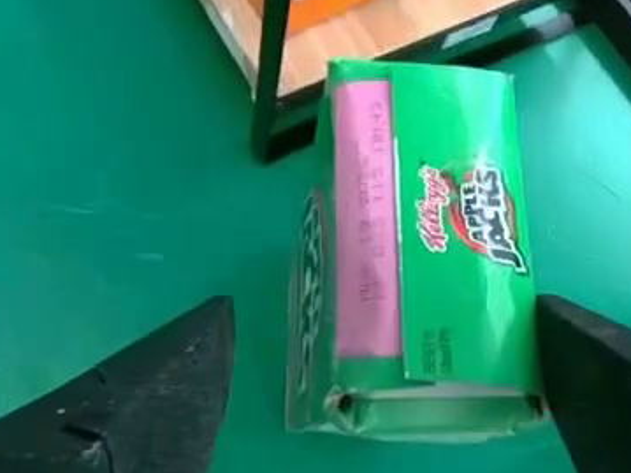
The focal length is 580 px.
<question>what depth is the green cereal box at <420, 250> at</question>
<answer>Approx. 0.099 metres.</answer>
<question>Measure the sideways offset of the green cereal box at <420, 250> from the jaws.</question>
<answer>Right: 0.003 metres.</answer>
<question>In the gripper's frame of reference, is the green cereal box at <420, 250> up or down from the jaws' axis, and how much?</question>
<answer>Up: 0.017 metres.</answer>
